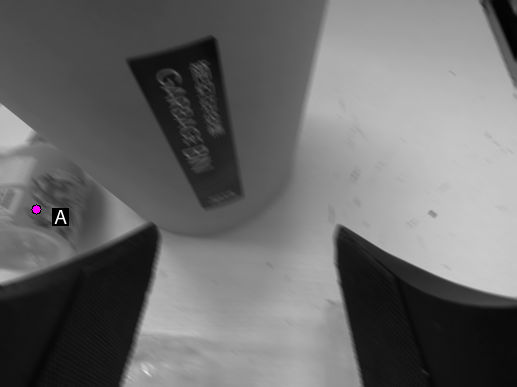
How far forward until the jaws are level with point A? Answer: Roughly 4 cm.
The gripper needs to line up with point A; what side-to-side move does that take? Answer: Best guess: 14 cm left.
